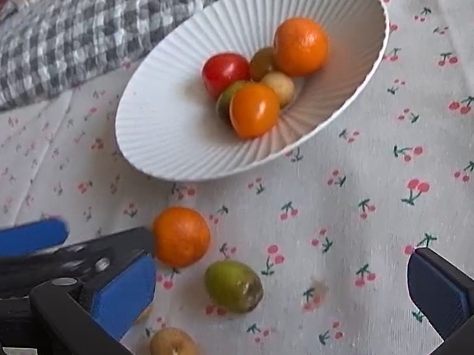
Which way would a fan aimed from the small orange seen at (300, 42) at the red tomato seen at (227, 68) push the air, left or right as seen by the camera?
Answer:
Left
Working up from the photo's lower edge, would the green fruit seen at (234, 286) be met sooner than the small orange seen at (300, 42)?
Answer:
Yes
